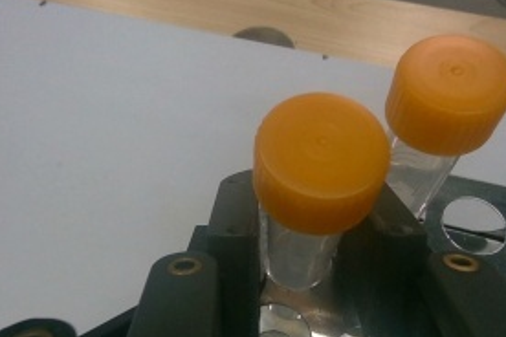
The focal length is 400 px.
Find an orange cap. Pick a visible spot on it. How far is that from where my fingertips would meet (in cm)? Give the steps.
Where the fingertips would meet: pixel (302, 232), depth ≈ 11.2 cm
Orange cap: pixel (321, 140), depth ≈ 5.9 cm
Forward = object depth - fingertip depth = 5.9 - 11.2 = -5.3 cm
Right of the fingertips ≈ -0.1 cm
Down from the fingertips ≈ -1.7 cm
Straight-line distance = sqrt(forward^2 + right^2 + down^2) = sqrt((-5.3)^2 + (-0.1)^2 + (-1.7)^2) = 5.6 cm
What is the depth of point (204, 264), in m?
0.072
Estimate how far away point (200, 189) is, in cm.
20.7
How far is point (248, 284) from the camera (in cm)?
7.4
